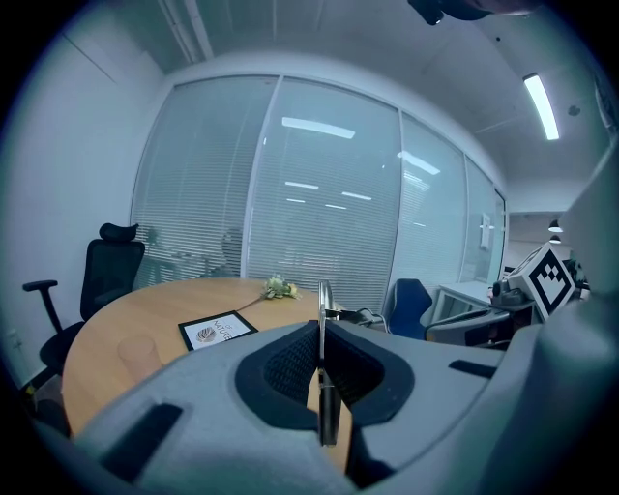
> Check whether the distance from the camera to pixel (440, 251) is below 300 centimetres. Return a boolean.
true
> Check whether the distance from the camera to pixel (276, 354) is below 5 centimetres. Return a boolean.
false
> Check whether the distance from the camera to pixel (389, 261) is below 200 centimetres. Return a boolean.
true
> Check whether the distance from the camera to pixel (341, 152) is below 160 centimetres. Return a boolean.
true
> Check whether the distance from the camera to pixel (213, 340) is below 50 centimetres. Return a boolean.
true
> Check whether the distance from the camera to pixel (295, 277) is below 190 centimetres. Return a boolean.
true
